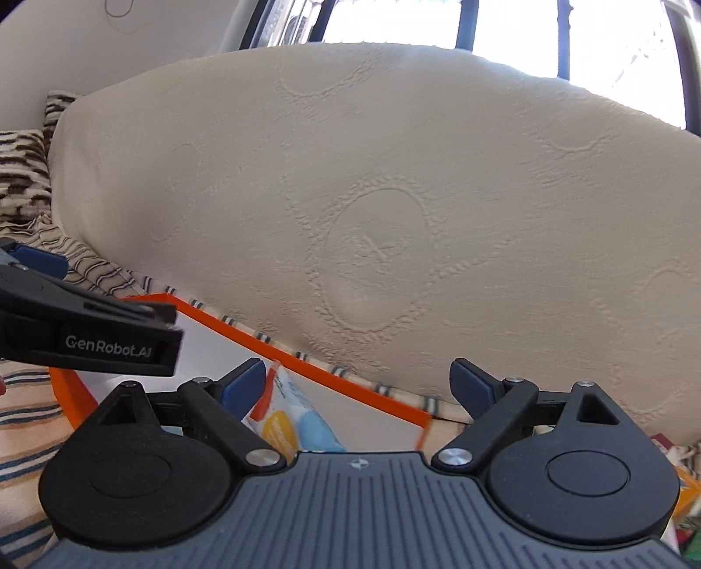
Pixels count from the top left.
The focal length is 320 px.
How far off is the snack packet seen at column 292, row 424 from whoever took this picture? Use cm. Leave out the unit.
22.1
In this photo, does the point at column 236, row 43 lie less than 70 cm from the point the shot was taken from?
no
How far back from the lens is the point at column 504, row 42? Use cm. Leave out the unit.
73.0
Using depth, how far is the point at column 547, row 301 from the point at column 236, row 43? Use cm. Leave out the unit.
135.3
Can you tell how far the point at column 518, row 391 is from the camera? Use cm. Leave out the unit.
8.3
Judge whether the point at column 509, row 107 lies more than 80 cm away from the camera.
no
